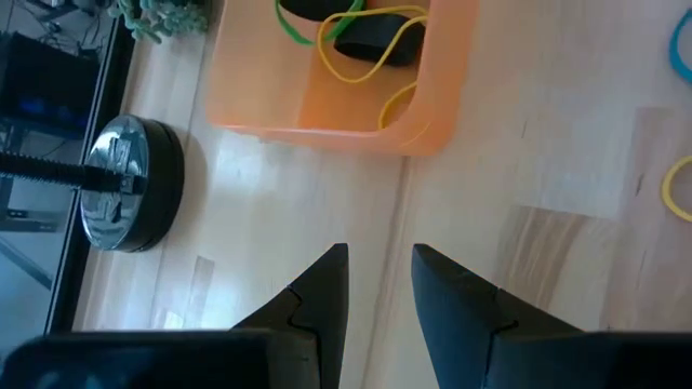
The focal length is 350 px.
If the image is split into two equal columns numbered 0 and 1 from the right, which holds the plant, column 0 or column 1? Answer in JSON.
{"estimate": "column 1"}

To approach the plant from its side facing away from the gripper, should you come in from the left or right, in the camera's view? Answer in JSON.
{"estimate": "left"}

